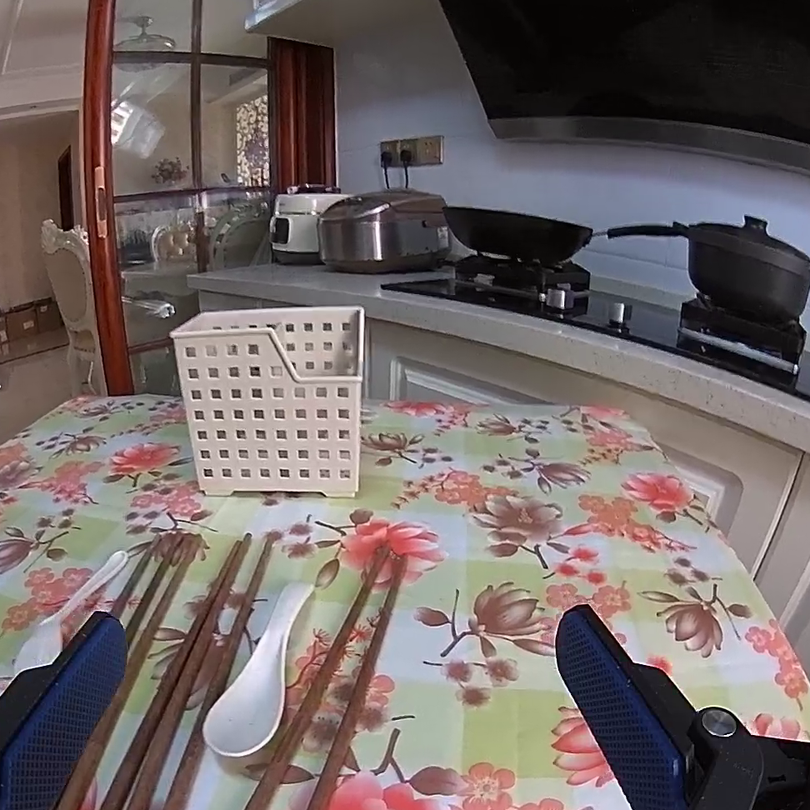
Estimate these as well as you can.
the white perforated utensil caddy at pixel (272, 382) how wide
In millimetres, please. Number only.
144
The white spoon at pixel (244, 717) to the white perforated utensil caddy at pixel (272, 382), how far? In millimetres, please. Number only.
251
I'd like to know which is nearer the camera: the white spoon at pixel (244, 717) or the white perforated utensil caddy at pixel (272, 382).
white spoon
